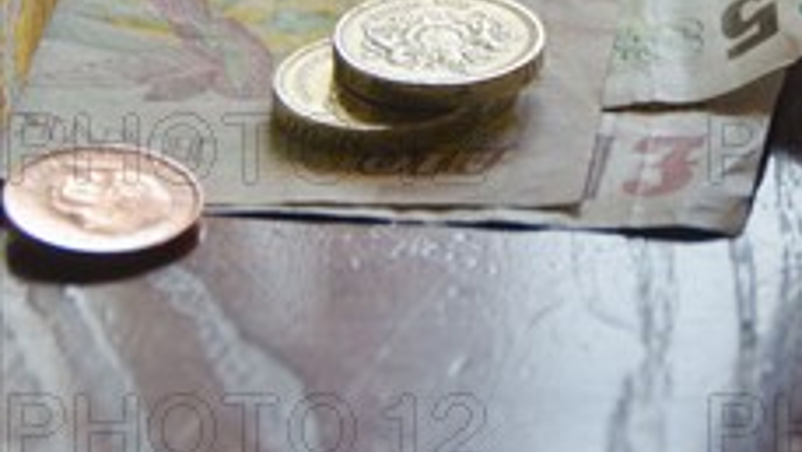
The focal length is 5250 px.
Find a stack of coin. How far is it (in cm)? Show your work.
Pixel: (411, 68)
Edge pixels: (274, 106), (541, 33)
Span in pixels = sqrt((541 - 274)^2 + (106 - 33)^2) = 277 px
Actual span ≈ 2.9 cm
Depth = focal length * actual span / span in pixels = 5250 * 2.9 / 277 = 55.0 cm
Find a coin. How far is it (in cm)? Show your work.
Pixel: (344, 110)
Edge pixels: (274, 82), (446, 138)
Span in pixels = sqrt((446 - 274)^2 + (138 - 82)^2) = 181 px
Actual span ≈ 1.9 cm
Depth = focal length * actual span / span in pixels = 5250 * 1.9 / 181 = 55.1 cm
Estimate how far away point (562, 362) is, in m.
0.51
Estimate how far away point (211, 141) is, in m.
0.55
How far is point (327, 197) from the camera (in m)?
0.54
